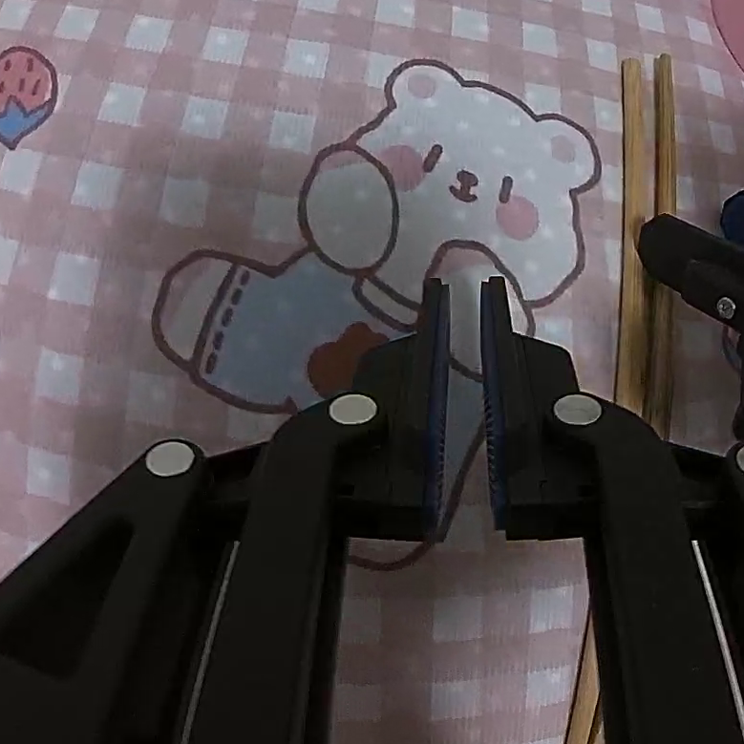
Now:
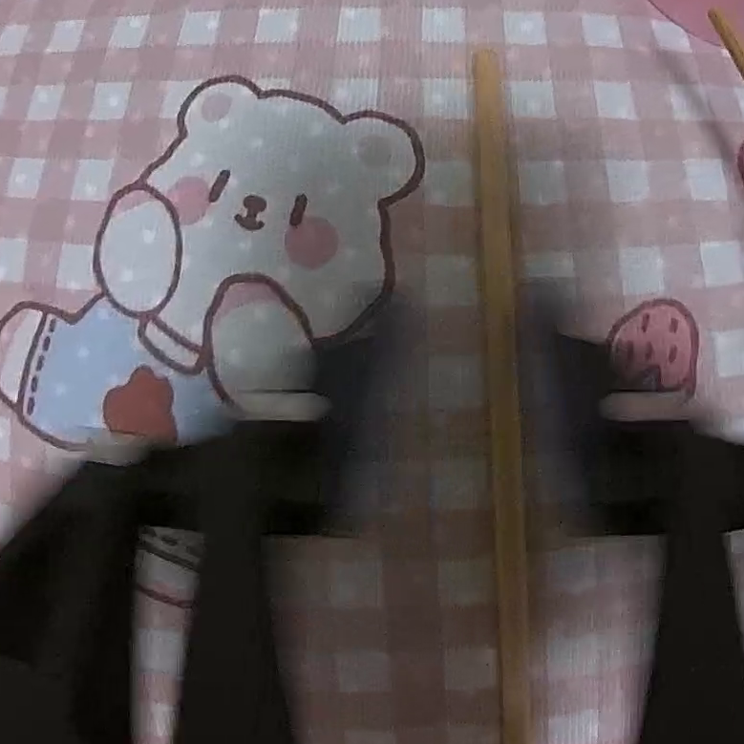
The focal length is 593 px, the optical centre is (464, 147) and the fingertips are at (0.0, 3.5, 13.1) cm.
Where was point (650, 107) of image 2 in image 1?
out of view
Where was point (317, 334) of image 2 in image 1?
[526, 297]
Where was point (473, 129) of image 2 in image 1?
[631, 143]
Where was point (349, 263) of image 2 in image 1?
[547, 239]
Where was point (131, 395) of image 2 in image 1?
[340, 352]
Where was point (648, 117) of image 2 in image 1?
out of view
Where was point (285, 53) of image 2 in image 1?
[479, 51]
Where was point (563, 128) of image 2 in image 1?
[691, 153]
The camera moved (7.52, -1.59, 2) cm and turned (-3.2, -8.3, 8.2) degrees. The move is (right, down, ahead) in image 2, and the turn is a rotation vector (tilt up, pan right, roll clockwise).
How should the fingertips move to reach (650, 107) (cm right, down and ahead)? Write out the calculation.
Same point in image 1: out of view, so can't triangulate
Depth ≈ 16.2 cm
Right of the camera ≈ 5.3 cm
Down from the camera ≈ -1.1 cm
From the fingertips = (right, down, depth) - fingertips = (5.3, -1.1, 16.2) - (0.0, 3.5, 13.1) = (5.3, -4.6, 3.1) cm
Between the fingers? no
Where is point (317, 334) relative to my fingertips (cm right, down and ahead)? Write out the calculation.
Same point in image 1: (526, 297)
Lens distortion: small
Corrected for the turn = (526, 297) rotated by (3.2, 8.3, -8.2) degrees = (632, 249)
Disparity in x = 632 - 317 = 315 px
Pixels from centre = 632 - 464 = 168 px
Depth = (focal length × move right - pixels from centre × move ahead) / disparity = (593 × 7.52 - 168 × 2) / 315 = (4459.36 - 336) / 315 = 4123.36 / 315 = 13.1 cm
Right of the camera ≈ -3.4 cm
Down from the camera ≈ 4.4 cm
From the fingertips = (right, down, depth) - fingertips = (-3.4, 4.4, 13.1) - (0.0, 3.5, 13.1) = (-3.4, 0.9, 0.0) cm
Between the fingers? maybe
